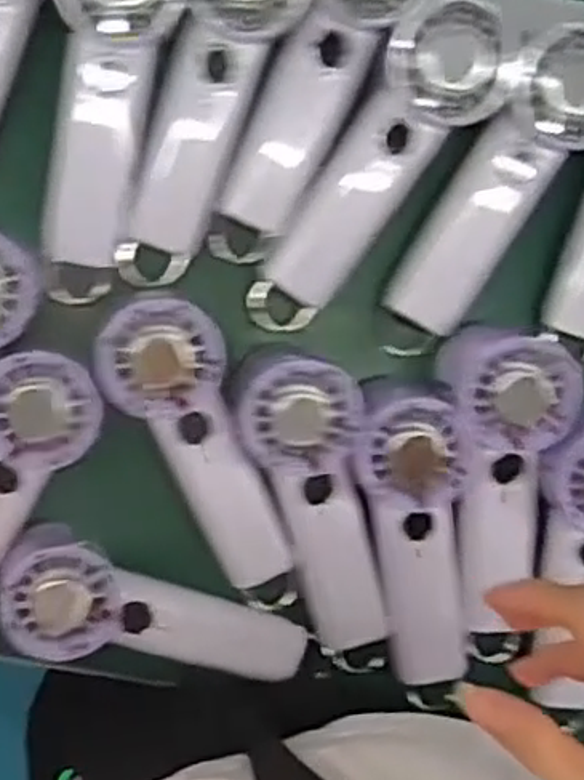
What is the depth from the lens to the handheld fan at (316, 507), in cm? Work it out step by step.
Opposite edges: (296, 356), (328, 656)
Real size parallel to the image plane ≈ 17.2 cm
Size in the image = √((328 − 296)² + (656 − 356)²) = 302 px
Focal length ≈ 1020 px
Distance from the camera = focal length × real size / size in the image = 1020 × 17.2 / 302 = 58.1 cm
